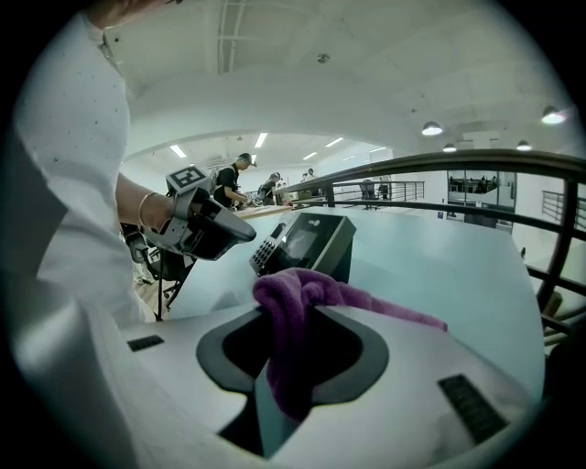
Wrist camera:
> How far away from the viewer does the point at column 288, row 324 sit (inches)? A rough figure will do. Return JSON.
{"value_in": 3}
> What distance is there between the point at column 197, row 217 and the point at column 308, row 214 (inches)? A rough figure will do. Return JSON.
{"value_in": 7}
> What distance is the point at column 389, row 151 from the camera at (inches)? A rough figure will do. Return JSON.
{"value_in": 166}
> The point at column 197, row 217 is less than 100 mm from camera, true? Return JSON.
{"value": false}
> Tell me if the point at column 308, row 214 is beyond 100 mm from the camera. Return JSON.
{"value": true}
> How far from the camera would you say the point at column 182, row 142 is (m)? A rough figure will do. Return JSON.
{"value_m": 1.95}
